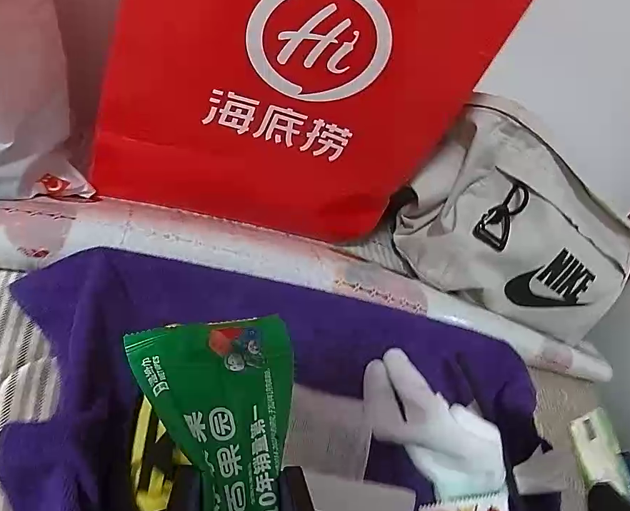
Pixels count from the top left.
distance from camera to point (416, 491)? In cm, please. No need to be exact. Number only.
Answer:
24
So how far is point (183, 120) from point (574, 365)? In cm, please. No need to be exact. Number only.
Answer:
47
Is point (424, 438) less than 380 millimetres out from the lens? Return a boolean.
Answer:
true
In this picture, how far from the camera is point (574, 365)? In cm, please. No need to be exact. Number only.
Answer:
44
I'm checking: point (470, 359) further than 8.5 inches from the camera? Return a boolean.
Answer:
true
